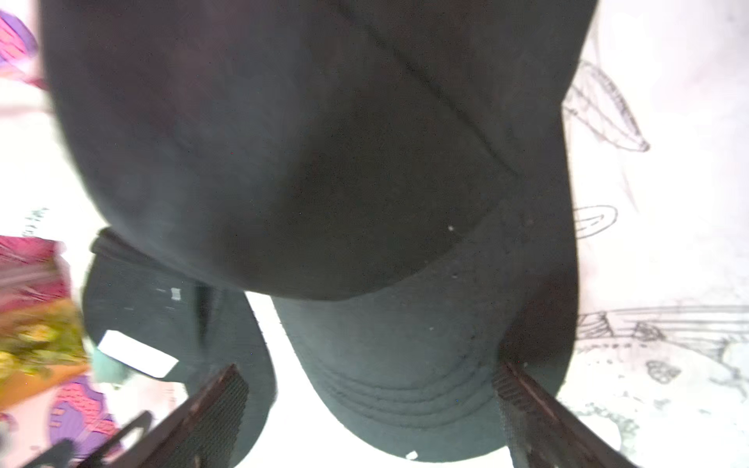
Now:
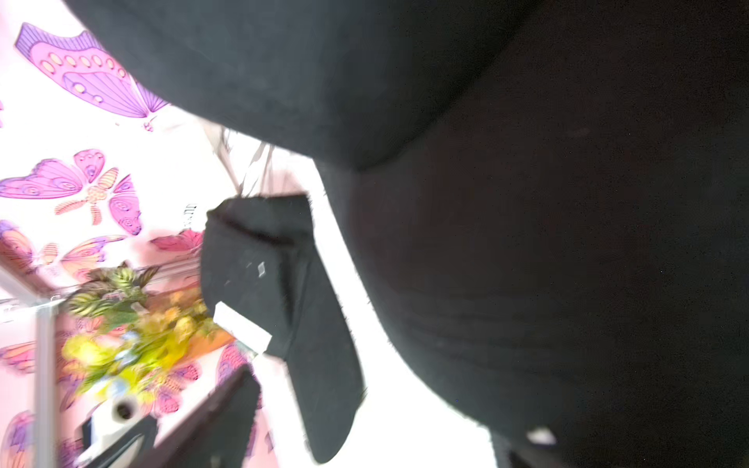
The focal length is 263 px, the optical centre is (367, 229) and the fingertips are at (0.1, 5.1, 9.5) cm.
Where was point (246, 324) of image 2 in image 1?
[146, 351]
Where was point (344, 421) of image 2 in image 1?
[259, 420]
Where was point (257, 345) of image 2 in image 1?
[156, 371]
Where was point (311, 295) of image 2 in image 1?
[226, 315]
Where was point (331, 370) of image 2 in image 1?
[246, 380]
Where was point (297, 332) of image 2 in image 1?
[209, 352]
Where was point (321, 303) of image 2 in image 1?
[237, 321]
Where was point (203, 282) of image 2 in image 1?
[89, 309]
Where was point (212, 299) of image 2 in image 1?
[101, 327]
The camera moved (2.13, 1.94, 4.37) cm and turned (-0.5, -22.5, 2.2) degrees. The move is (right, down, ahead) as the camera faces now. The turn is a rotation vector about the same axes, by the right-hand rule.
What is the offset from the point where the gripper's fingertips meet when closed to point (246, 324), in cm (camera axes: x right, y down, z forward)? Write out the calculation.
In image 1: (146, 351)
Lens distortion: small
With the camera's turn undone = (146, 351) rotated by (0.5, 22.5, -2.2) degrees = (288, 330)
Disparity in x = 288 - 246 = 42 px
Pixels from centre = 288 - 367 = -79 px
Depth = (focal length * move right - pixels from centre * move ahead) / disparity = (263 * 2.13 - (-79) * 4.37) / 42 = (560.19 - (-345.23)) / 42 = 905.42 / 42 = 21.6 cm
Right of the camera ~ -9.9 cm
Down from the camera ~ 7.2 cm
Offset = (right, down, depth) - fingertips = (-9.9, 7.2, 21.6) - (0.1, 5.1, 9.5) = (-10.0, 2.1, 12.1) cm
Is that point where the fingertips would close? no
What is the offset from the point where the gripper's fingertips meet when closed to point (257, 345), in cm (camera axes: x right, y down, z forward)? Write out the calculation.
In image 1: (156, 371)
Lens distortion: small
With the camera's turn undone = (156, 371) rotated by (0.5, 22.5, -2.2) degrees = (295, 347)
Disparity in x = 295 - 257 = 38 px
Pixels from centre = 295 - 367 = -72 px
Depth = (focal length * move right - pixels from centre * move ahead) / disparity = (263 * 2.13 - (-72) * 4.37) / 38 = (560.19 - (-314.64)) / 38 = 874.83 / 38 = 23.0 cm
Right of the camera ~ -9.7 cm
Down from the camera ~ 9.5 cm
Offset = (right, down, depth) - fingertips = (-9.7, 9.5, 23.0) - (0.1, 5.1, 9.5) = (-9.8, 4.4, 13.5) cm
Is that point where the fingertips would close? no
